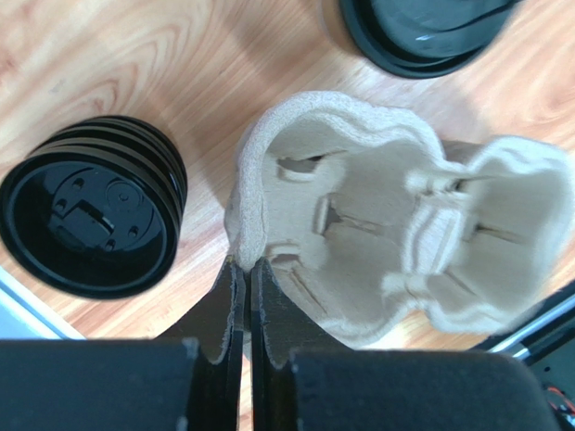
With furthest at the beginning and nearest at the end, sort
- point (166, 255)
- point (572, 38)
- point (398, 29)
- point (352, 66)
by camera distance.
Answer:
1. point (572, 38)
2. point (352, 66)
3. point (166, 255)
4. point (398, 29)

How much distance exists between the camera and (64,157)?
17.4cm

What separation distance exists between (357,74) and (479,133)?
0.11 meters

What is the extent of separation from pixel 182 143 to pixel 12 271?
160 mm

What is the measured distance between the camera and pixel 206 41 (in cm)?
25.9

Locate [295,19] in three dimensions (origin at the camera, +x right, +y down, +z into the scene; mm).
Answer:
(5, -130, 266)

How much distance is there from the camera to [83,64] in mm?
248

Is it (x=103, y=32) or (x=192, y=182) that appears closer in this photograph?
(x=103, y=32)

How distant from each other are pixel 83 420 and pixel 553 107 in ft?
1.25

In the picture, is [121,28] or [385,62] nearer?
[385,62]

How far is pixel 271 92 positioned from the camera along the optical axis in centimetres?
27.9

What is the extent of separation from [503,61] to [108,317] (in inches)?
14.07

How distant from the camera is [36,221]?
0.19 m

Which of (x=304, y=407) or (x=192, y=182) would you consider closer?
(x=304, y=407)

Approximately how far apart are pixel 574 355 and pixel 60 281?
1.498ft

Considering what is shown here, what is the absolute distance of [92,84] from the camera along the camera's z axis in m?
0.25

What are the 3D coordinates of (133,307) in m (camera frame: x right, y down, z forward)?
(-0.124, 0.074, 0.310)

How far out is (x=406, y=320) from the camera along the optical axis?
1.206 feet

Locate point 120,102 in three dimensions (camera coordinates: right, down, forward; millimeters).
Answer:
(-113, -76, 260)

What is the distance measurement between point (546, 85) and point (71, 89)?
0.34m

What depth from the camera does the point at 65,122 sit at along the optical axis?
257 millimetres

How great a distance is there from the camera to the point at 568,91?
1.061 ft

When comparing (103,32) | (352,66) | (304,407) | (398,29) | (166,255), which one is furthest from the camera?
(352,66)
